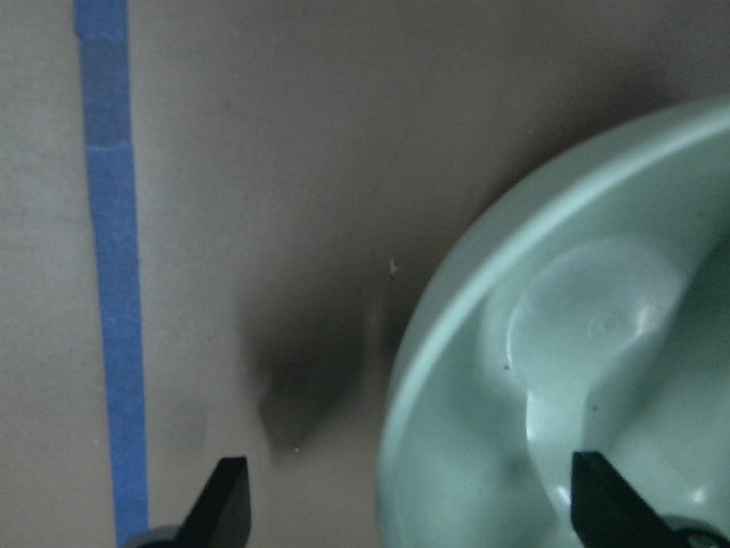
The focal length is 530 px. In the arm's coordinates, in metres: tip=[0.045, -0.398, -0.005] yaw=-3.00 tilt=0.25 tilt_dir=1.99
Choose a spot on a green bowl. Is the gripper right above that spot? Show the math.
Green bowl: at (568, 330)
Going straight down, the gripper lands at: (404, 457)
Offset right in the picture ≈ 0.043 m
Offset up in the picture ≈ 0.045 m
Picture right, in the arm's axes = (cos(yaw), sin(yaw)) = (cos(-3.00), sin(-3.00)) = (-0.990, -0.141)
Picture up, in the arm's axes = (-sin(yaw), cos(yaw)) = (0.141, -0.990)
Move = offset right · picture right + offset up · picture up = 0.043 · (-0.990, -0.141) + 0.045 · (0.141, -0.990) = (-0.036, -0.051) m
Target = tip + move = (0.045, -0.398) + (-0.036, -0.051) = (0.009, -0.449) m
Length of the move = √((-0.036)² + (-0.051)²) = 0.062 m
Lined up (within 0.02 m)? 0.062 ≥ 0.02, so no
